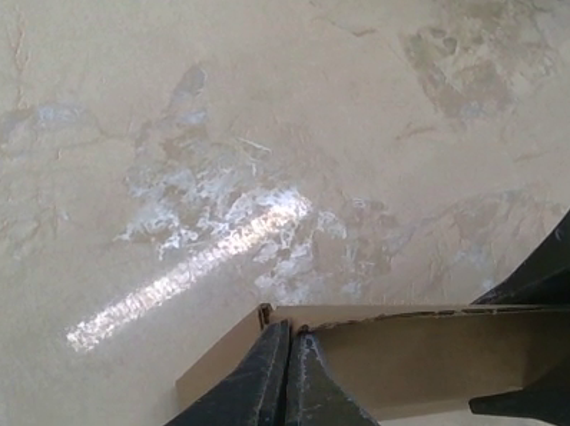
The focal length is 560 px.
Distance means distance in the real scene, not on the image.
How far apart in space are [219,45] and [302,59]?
0.05 metres

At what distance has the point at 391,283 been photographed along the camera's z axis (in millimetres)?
335

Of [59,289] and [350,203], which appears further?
[350,203]

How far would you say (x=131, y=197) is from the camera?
1.005 feet

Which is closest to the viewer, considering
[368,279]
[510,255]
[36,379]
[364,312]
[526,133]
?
[364,312]

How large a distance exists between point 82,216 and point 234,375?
0.21 meters

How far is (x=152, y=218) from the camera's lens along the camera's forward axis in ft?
1.00

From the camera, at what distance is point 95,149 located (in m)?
0.31

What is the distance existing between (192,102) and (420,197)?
0.15 meters

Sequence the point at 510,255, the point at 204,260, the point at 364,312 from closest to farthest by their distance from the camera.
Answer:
the point at 364,312 → the point at 204,260 → the point at 510,255

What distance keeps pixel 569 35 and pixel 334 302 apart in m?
0.32

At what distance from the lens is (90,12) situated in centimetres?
33.5

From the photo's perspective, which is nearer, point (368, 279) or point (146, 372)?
point (146, 372)

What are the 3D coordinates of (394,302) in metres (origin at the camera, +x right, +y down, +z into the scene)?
(0.067, 0.054, 0.333)

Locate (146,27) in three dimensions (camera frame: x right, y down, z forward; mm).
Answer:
(-81, -109, 343)

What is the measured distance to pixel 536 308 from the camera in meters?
0.19

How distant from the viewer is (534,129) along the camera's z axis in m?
0.41

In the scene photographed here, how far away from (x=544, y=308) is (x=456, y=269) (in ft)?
0.54

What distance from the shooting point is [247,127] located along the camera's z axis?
1.118 ft

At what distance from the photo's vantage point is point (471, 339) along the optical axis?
17.9 cm

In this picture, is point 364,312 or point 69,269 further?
point 69,269

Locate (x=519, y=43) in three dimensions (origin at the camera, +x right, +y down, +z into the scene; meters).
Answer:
(0.185, -0.134, 0.435)

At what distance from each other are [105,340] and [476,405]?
17.9cm
